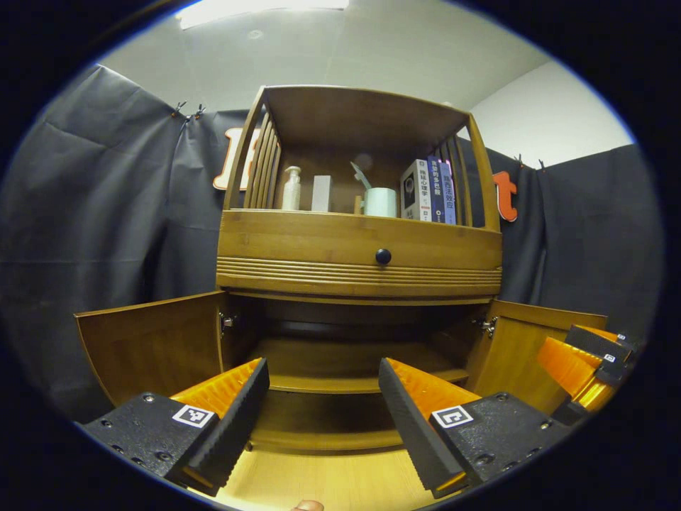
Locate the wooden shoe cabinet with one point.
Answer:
[359, 248]

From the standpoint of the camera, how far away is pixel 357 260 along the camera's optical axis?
17.5cm

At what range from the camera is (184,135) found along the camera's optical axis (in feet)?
1.170

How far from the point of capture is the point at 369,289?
6.87 inches

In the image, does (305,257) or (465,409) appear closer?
(465,409)

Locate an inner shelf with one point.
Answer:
[362, 380]

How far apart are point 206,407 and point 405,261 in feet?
0.556

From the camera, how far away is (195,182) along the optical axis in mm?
357

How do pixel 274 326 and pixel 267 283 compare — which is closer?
pixel 267 283

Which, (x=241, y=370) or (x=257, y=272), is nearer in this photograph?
(x=241, y=370)

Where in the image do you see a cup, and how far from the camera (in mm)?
[380, 201], 246 mm

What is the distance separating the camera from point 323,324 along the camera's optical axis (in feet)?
1.208

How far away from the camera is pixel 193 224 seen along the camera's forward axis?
35.5 centimetres

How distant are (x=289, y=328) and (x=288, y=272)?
237 mm

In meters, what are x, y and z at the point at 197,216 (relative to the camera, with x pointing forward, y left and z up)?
(0.356, 0.263, 0.084)

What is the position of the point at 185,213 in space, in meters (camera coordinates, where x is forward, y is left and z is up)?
(0.355, 0.295, 0.094)

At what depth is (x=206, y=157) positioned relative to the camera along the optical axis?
1.175 ft

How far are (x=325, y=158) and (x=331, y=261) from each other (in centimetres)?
27.8

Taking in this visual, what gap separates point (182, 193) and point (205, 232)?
0.116 m

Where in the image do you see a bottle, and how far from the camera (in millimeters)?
[291, 190], 302 millimeters

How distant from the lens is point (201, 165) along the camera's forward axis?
1.172 ft
